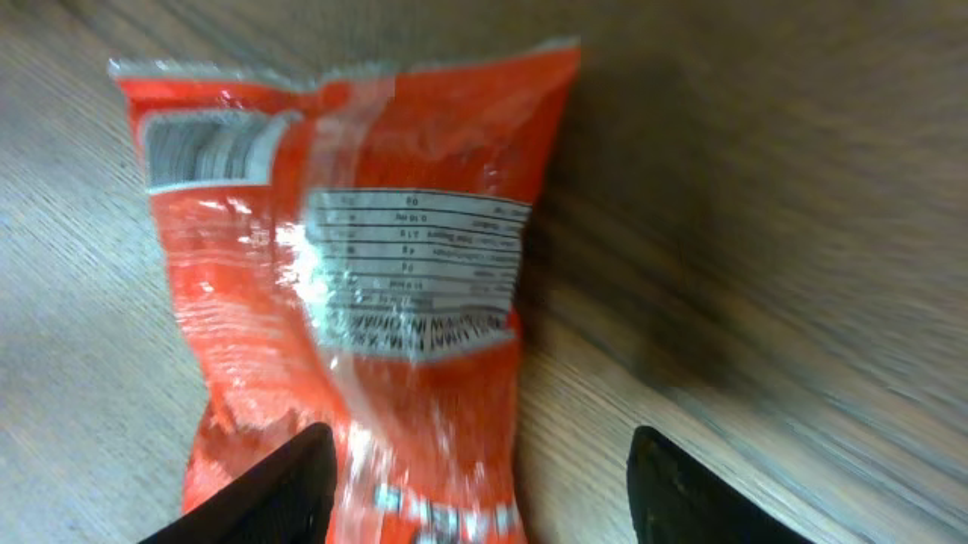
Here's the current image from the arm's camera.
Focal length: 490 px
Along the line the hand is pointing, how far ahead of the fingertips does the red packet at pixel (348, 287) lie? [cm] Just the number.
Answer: 0.6
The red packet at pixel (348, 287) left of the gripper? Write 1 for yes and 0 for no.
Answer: 1
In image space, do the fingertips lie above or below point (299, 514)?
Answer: above
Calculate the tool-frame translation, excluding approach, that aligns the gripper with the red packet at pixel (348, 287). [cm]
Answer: left 2.3 / up 3.2
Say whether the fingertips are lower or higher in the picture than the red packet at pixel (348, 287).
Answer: lower
